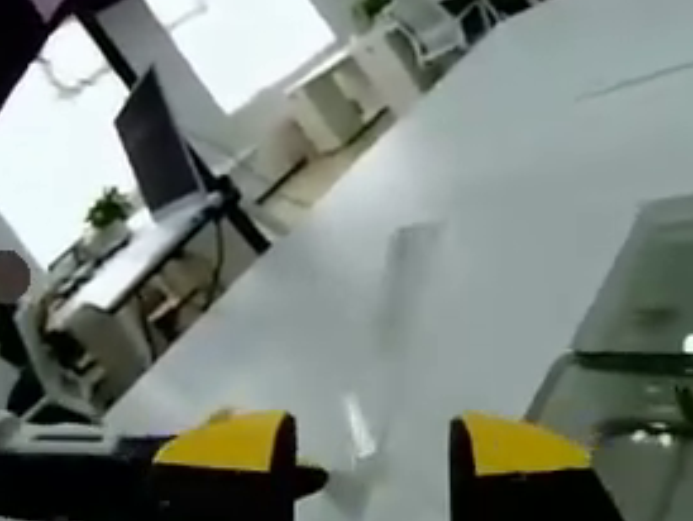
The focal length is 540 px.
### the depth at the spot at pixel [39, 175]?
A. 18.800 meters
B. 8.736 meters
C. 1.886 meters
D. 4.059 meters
D.

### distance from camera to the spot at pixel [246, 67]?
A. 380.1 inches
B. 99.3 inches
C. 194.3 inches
C.

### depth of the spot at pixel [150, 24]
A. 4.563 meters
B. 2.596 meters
A.

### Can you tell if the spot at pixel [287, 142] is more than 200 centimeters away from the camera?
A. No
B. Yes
B.

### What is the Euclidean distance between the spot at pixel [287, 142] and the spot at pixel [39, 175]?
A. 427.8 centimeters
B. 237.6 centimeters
B.

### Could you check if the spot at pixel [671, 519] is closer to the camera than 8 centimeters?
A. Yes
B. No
B.

